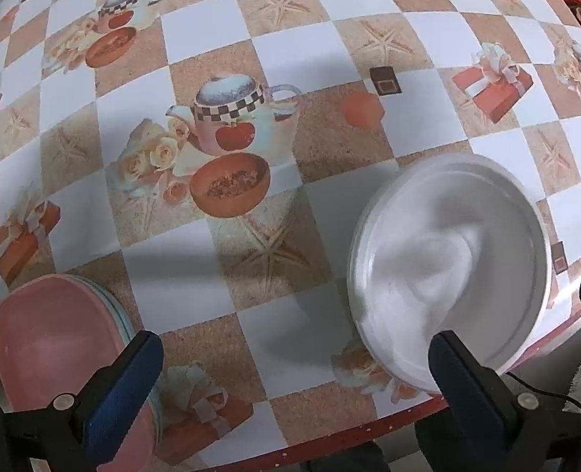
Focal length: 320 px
Question: Depth estimate for point <261, 168>, please.
Answer: 19.7 centimetres

Question: How far is the counter at <282, 21> from where the picture was taken?
Answer: 20.5 centimetres

Question: Range to point <385, 124>?
Answer: 20.0 centimetres

Question: Guess how far point <277, 370> is from the lens.
Answer: 18.9 centimetres

Question: At what distance from the camera does the white plate at <449, 273> appear?
Answer: 18.5 centimetres

Question: Less than 9 centimetres from the camera: is that where point <260, 194> is? Answer yes or no.
Answer: no

